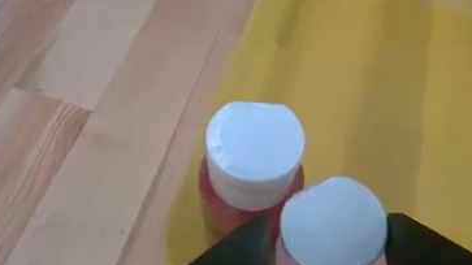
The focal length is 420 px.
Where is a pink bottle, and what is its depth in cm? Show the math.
Position in the image: (330, 246)
Endpoints: (279, 238), (383, 251)
Apparent span = √((383 - 279)² + (251 - 238)²) = 105 px
Actual span ≈ 2.5 cm
Distance = focal length × actual span / apparent span = 420 × 2.5 / 105 = 10.0 cm
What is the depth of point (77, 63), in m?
0.230
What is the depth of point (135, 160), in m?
0.210
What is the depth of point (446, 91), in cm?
26.6
